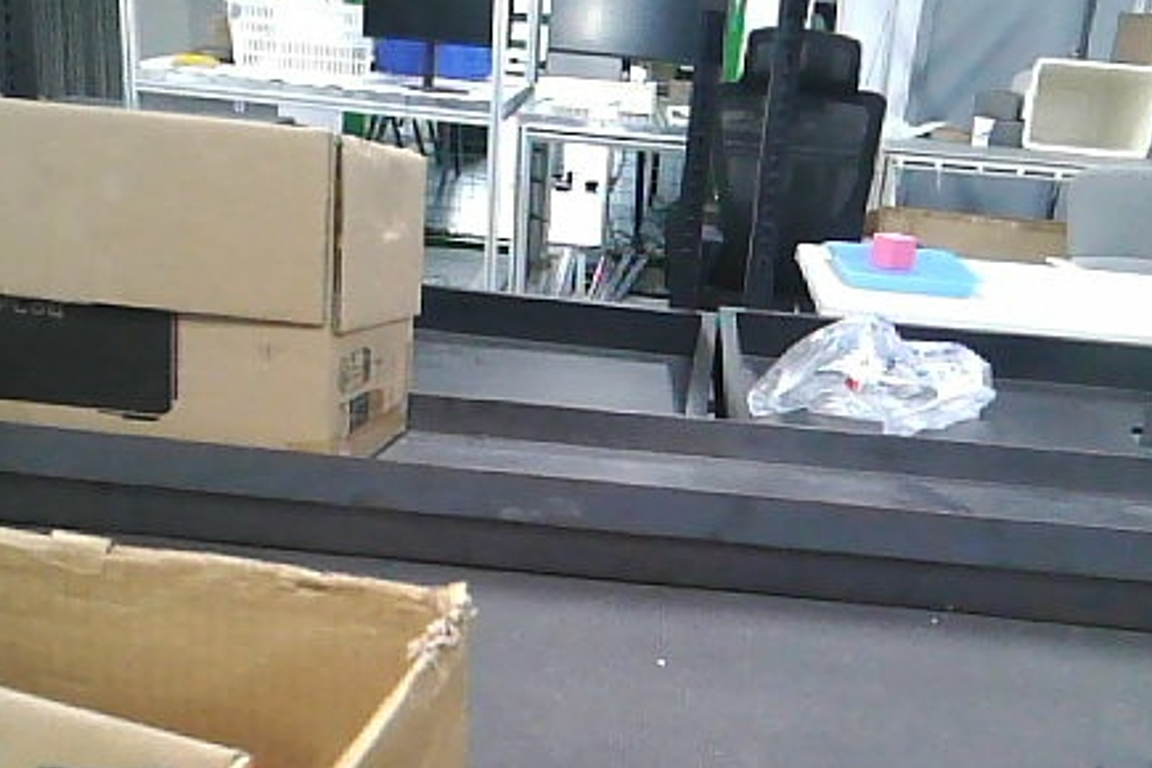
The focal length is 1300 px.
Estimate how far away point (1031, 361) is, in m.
1.905
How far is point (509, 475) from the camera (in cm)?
91.5
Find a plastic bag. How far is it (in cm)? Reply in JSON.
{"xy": [856, 369], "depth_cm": 166.3}
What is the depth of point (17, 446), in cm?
92.9
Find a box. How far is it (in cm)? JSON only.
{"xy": [144, 274], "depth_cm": 90.0}
